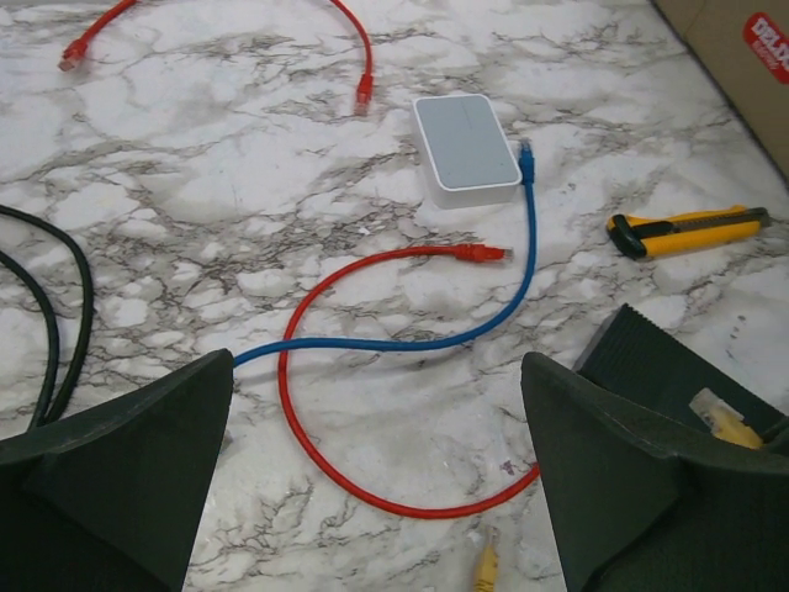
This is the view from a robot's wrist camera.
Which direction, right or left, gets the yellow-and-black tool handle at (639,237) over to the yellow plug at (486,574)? left
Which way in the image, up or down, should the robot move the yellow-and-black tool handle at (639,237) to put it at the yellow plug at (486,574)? down
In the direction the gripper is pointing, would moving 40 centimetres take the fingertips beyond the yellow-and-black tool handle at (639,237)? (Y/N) Y
